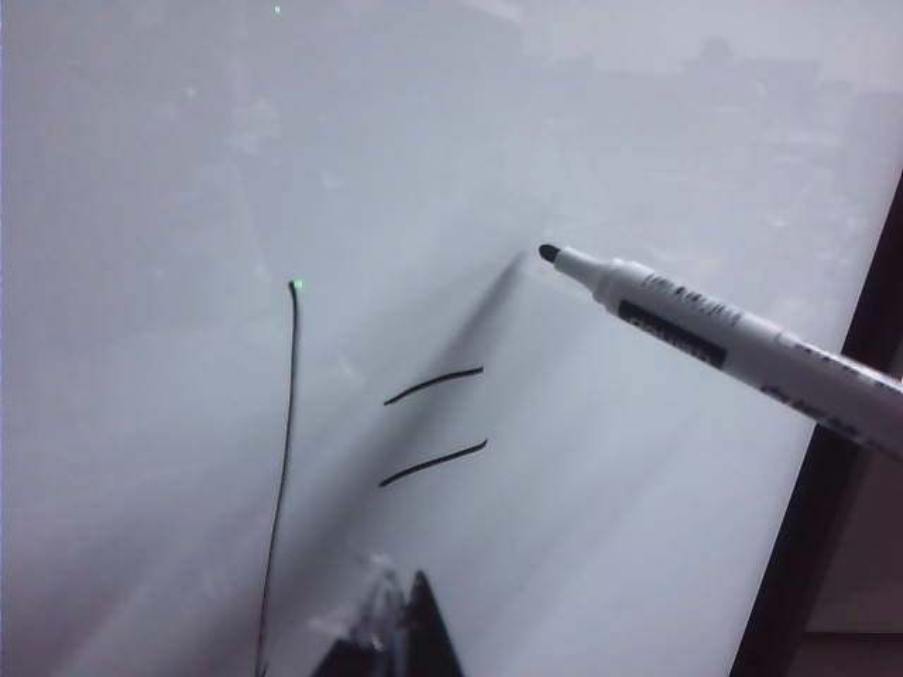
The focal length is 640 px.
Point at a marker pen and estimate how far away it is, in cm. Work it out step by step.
Location: (851, 398)
Endpoints: (714, 366), (743, 311)
Size in the image = sqrt((743 - 714)^2 + (366 - 311)^2) = 62 px
Actual size ≈ 1.4 cm
Distance from the camera = focal length * actual size / size in the image = 640 * 1.4 / 62 = 14.5 cm
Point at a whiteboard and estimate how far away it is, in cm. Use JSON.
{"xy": [381, 151], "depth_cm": 15.5}
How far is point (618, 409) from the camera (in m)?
0.239
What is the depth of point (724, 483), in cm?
30.1
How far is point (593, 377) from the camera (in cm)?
22.5
